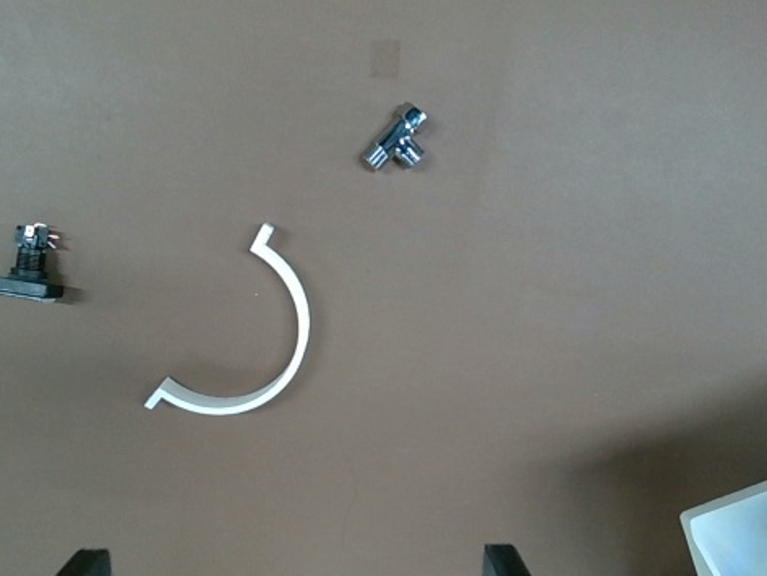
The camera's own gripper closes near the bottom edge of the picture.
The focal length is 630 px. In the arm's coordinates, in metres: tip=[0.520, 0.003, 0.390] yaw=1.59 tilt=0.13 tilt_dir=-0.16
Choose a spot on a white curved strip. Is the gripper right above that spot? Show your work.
White curved strip: pixel (171, 390)
Where the gripper would land: (339, 297)
Error right in the image ≈ -0.152 m
Error up in the image ≈ -0.080 m
Image right, in the arm's axes = (cos(yaw), sin(yaw)) = (cos(1.59), sin(1.59)) = (-0.019, 1.000)
Image up, in the arm's axes = (-sin(yaw), cos(yaw)) = (-1.000, -0.019)
Move = error right × image right + error up × image up = -0.152 × (-0.019, 1.000) + (-0.080) × (-1.000, -0.019) = (0.083, -0.150) m
Goal = tip + move = (0.520, 0.003) + (0.083, -0.150) = (0.603, -0.147) m
Length of the move = √(0.083² + (-0.150)²) = 0.171 m
Lined up (within 0.02 m)? 0.171 ≥ 0.02, so no
